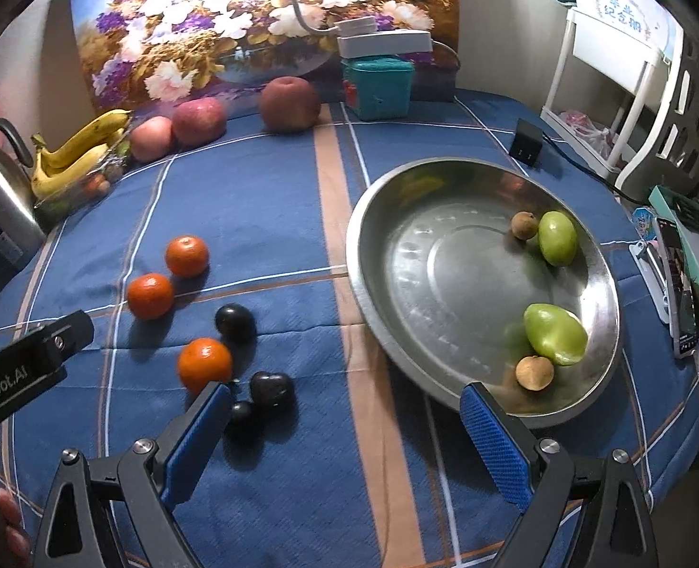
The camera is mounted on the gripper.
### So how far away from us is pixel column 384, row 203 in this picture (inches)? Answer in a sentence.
The distance between the lens and pixel column 384, row 203 is 8.9 in.

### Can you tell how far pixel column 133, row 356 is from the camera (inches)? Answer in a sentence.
From the viewpoint of this photo, pixel column 133, row 356 is 7.1 in away.

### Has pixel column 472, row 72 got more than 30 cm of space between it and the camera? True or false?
True.

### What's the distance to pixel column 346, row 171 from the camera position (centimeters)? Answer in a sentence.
The camera is separated from pixel column 346, row 171 by 28.0 cm.

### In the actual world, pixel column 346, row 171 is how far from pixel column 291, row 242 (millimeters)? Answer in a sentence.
In the real scene, pixel column 346, row 171 and pixel column 291, row 242 are separated by 103 mm, point to point.

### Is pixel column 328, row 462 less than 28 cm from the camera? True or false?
True.

